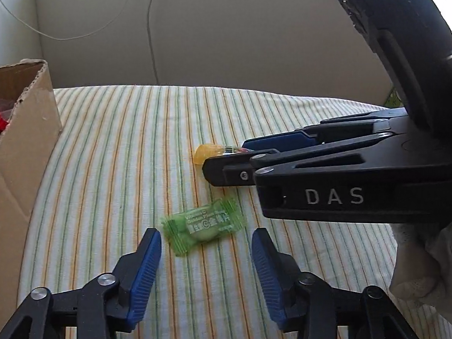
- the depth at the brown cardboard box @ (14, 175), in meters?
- 0.100 meters.
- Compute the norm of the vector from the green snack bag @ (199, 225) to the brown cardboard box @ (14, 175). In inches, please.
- 4.4 inches.
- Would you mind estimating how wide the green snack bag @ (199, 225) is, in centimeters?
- 2.2 centimeters.
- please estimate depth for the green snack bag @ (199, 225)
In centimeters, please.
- 13.9 centimeters.
